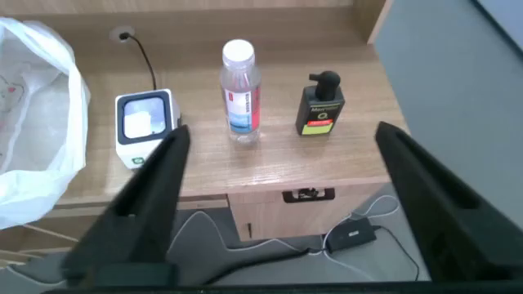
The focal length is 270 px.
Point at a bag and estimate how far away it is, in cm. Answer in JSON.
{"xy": [44, 91], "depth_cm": 51.3}
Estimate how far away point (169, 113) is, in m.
0.424
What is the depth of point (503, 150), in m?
1.393
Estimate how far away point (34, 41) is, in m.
0.455
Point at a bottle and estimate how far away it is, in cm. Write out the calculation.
Location: (240, 77)
Edge pixels: (222, 91), (259, 91)
Size in the image = 259 − 222 = 37 px
Physical size ≈ 4.8 cm
Depth = focal length × physical size / size in the image = 270 × 4.8 / 37 = 35.0 cm
